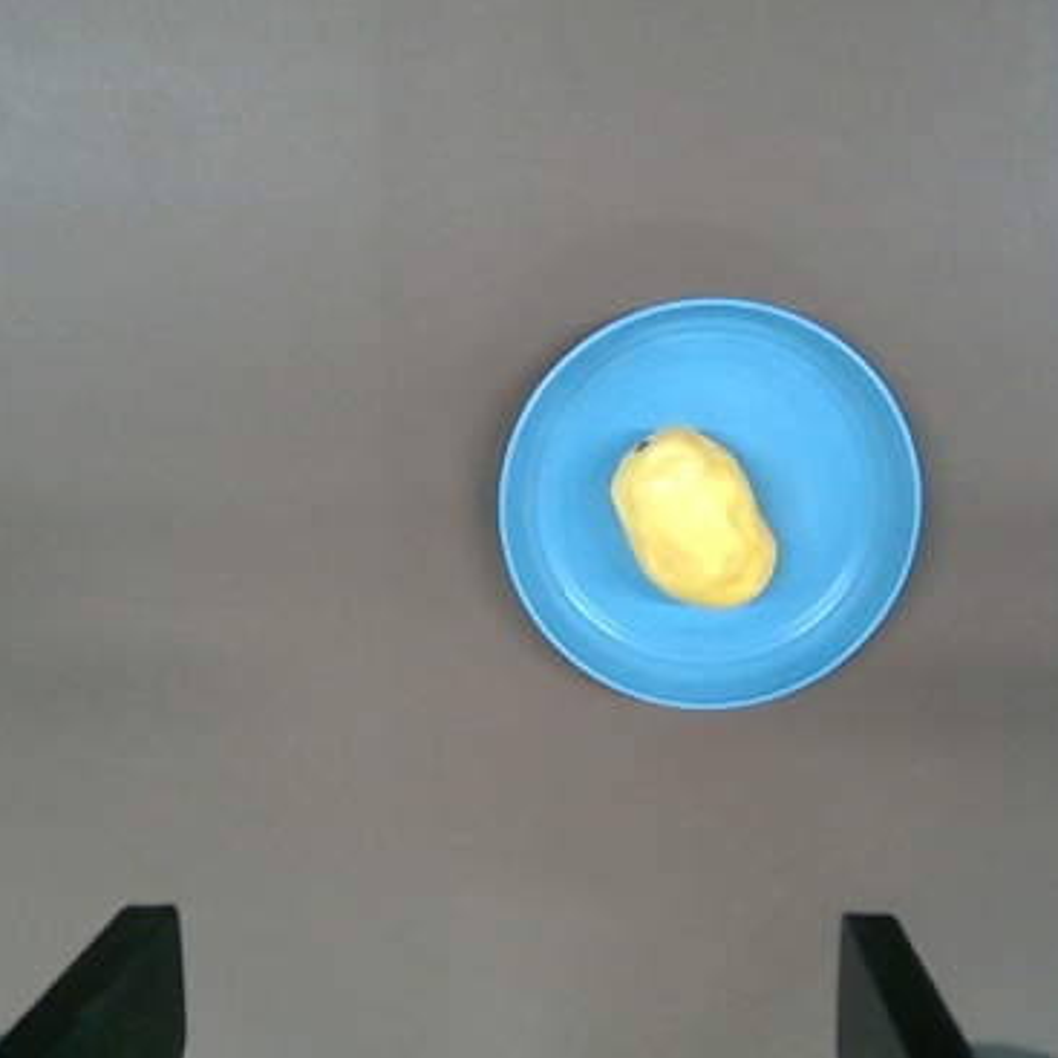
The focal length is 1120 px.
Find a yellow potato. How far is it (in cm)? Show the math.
Position in the image: (693, 526)
Edges: (651, 436), (735, 603)
Size in the image = √((735 − 651)² + (603 − 436)²) = 187 px
Physical size ≈ 8.7 cm
Distance = focal length × physical size / size in the image = 1120 × 8.7 / 187 = 52.1 cm
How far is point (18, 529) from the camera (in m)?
0.563
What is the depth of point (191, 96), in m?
0.510
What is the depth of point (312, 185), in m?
0.518
